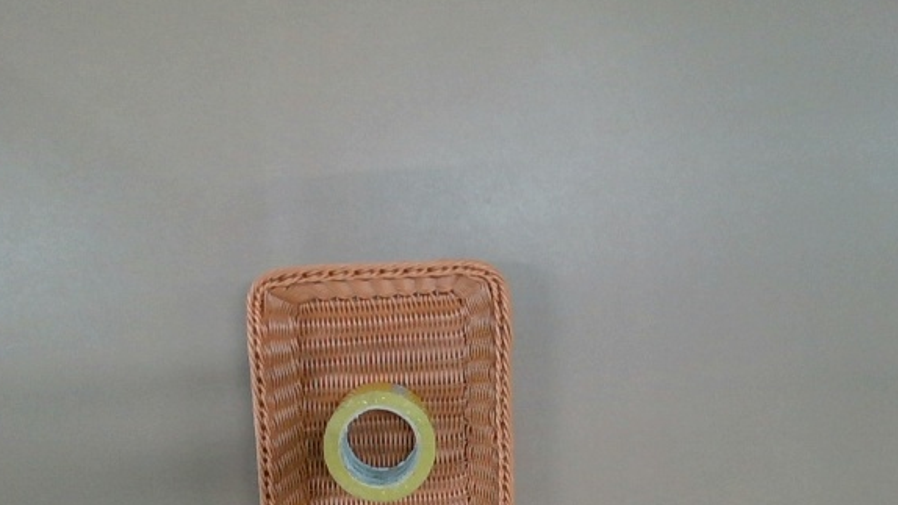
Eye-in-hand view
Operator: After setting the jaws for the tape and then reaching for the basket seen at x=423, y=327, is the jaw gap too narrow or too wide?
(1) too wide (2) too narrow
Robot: (2) too narrow
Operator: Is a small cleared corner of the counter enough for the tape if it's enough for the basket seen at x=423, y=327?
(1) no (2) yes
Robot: (2) yes
